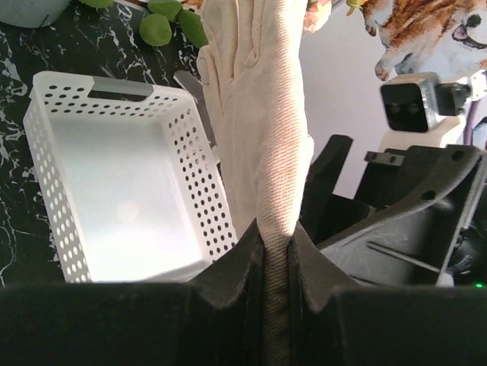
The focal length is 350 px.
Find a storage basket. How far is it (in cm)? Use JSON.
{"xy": [127, 174], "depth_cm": 48.6}
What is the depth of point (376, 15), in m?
0.806
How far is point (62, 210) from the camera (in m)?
0.361
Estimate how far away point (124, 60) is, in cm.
57.0
